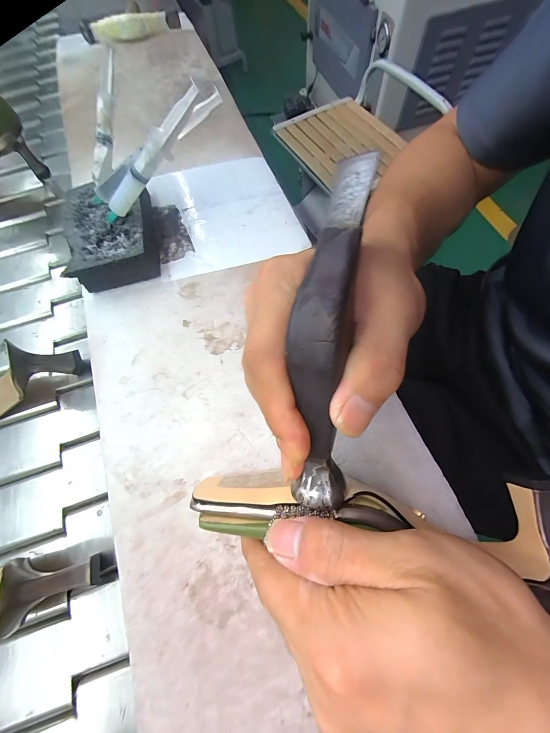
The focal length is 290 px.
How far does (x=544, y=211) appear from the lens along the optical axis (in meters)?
0.246

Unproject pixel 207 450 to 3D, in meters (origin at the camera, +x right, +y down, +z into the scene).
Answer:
(-0.056, 0.069, 0.235)

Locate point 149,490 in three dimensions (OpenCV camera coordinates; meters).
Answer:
(-0.099, 0.097, 0.224)

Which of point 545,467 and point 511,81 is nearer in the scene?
point 511,81

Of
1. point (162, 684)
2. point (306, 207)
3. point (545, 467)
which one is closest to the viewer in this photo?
point (162, 684)

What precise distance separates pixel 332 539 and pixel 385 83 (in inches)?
57.78

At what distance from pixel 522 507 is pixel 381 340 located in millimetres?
154

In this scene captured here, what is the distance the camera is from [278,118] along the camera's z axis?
5.157 ft

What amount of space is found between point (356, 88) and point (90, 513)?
166.5 cm

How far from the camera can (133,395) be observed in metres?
0.256

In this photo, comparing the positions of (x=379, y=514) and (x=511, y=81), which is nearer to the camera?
(x=379, y=514)

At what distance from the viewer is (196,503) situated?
0.163 metres

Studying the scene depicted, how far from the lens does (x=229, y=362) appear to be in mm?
264

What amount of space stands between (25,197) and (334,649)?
68.6cm

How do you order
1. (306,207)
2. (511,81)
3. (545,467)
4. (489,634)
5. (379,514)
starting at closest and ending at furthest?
(489,634)
(379,514)
(511,81)
(545,467)
(306,207)

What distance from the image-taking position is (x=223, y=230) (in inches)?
12.98

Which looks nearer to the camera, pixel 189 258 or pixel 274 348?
pixel 274 348

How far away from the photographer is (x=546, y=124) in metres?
0.219

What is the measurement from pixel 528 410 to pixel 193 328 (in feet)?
1.142

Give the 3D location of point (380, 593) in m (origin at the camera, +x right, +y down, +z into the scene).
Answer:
(0.038, 0.082, 0.102)

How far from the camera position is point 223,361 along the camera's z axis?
0.265 meters

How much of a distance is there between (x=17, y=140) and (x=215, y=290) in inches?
17.11

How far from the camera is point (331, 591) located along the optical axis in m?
0.110
